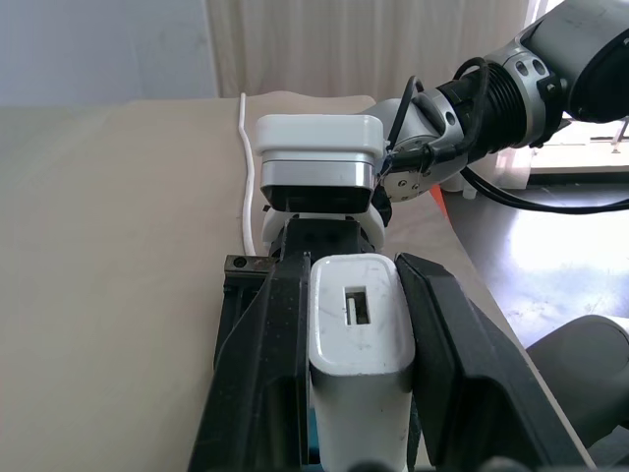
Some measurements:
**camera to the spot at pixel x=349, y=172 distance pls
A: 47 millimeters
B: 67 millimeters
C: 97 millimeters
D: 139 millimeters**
D: 139 millimeters

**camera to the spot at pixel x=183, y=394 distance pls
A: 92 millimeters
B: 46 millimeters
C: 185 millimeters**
C: 185 millimeters

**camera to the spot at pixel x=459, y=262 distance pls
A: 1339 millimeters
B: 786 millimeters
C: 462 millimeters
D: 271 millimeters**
D: 271 millimeters

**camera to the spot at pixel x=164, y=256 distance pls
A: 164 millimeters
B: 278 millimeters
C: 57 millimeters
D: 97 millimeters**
B: 278 millimeters

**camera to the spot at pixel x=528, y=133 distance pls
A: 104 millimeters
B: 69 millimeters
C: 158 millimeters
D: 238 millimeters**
D: 238 millimeters

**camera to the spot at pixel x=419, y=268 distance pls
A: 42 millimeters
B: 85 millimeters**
B: 85 millimeters

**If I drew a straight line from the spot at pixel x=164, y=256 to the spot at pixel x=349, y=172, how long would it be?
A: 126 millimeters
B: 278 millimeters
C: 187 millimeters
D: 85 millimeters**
C: 187 millimeters

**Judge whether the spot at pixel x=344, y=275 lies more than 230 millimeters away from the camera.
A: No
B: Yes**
A: No

